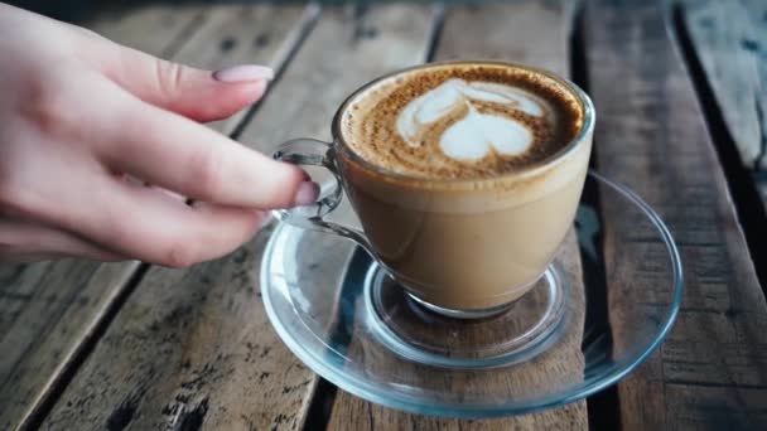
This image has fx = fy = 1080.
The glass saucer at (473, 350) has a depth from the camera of 0.364 m.
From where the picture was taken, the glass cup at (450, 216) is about 0.346 m away.
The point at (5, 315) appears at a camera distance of 0.400 m.
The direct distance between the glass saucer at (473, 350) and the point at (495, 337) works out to 0.011 m.
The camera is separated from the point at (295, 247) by 0.418 m.
